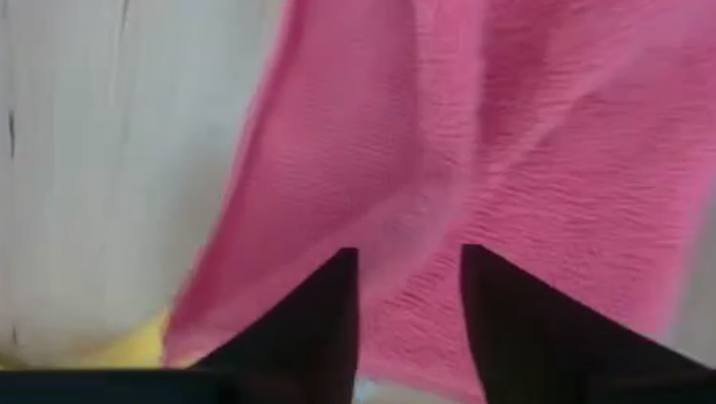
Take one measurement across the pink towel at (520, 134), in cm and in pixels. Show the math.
Physical span ≈ 13.7 cm
Edges: (277, 55), (706, 195)
Span in pixels = √((706 - 277)² + (195 - 55)²) = 451 px
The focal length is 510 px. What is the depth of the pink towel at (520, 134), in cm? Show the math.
Depth = focal length · physical span / span in pixels = 510 · 13.7 / 451 = 15.5 cm
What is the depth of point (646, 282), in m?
0.146
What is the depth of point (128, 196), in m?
0.157
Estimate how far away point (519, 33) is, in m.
0.147
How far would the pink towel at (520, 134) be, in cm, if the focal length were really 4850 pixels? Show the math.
Depth = focal length · physical span / span in pixels = 4850 · 13.7 / 451 = 147.3 cm
